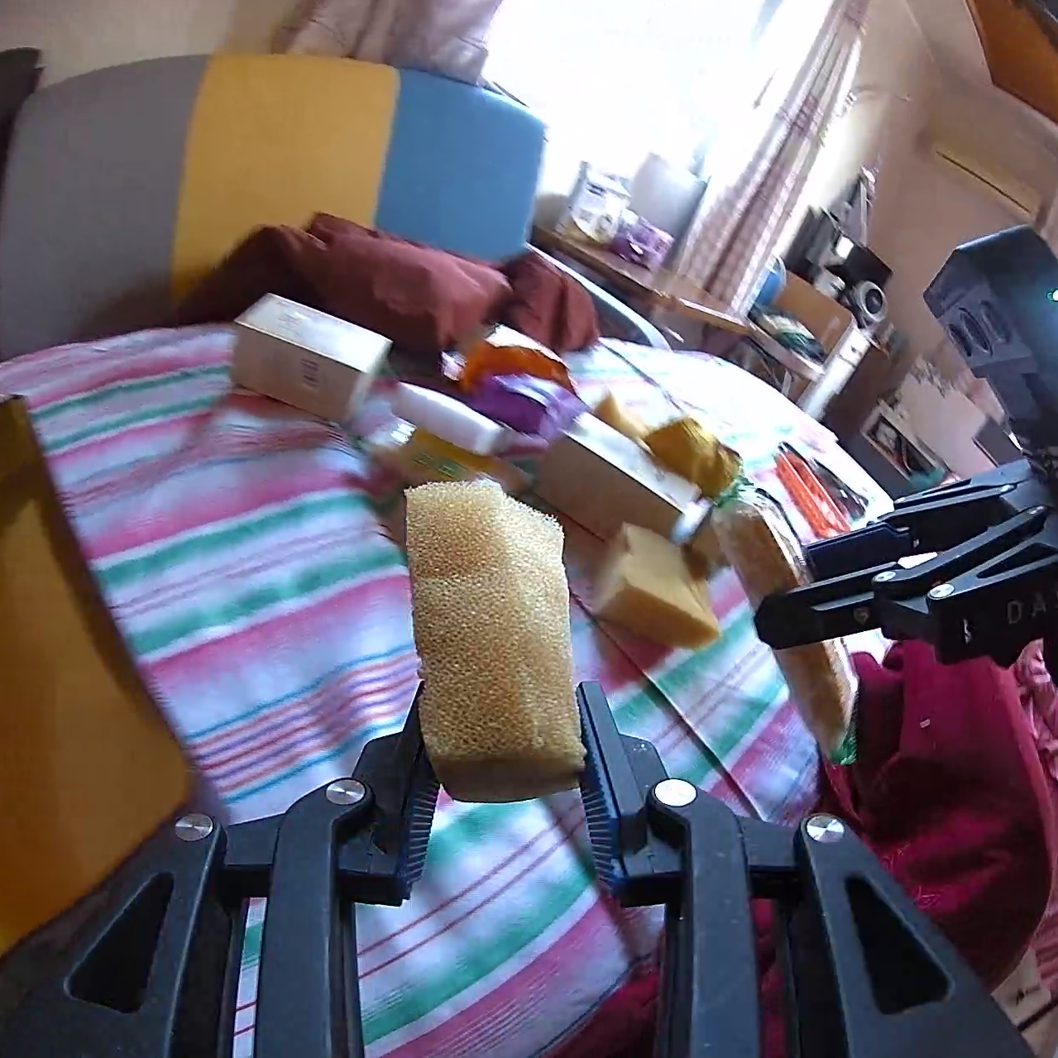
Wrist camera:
Q: What depth would a depth sensor at the camera report for the sponge at <499, 712>, in m? Digits only.
A: 0.086
Q: What is the longest measurement of the sponge at <499, 712>, in m? Digits only.
A: 0.064
Q: What would you say the width of the sponge at <499, 712> is, in m? Digits only.
A: 0.029
Q: Range to the box at <305, 357>, in m? Digits only.
A: 0.295
